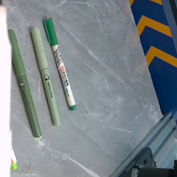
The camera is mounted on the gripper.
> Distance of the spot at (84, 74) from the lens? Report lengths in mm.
461 millimetres.
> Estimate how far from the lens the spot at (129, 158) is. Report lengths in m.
Close to 0.544 metres.
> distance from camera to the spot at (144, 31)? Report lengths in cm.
Somewhere near 77.8 centimetres.
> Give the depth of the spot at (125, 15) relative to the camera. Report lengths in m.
Estimated at 0.672 metres.
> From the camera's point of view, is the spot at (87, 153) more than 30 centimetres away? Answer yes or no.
Yes
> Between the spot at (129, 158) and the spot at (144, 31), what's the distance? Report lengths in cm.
Roughly 36.7 centimetres in a straight line.
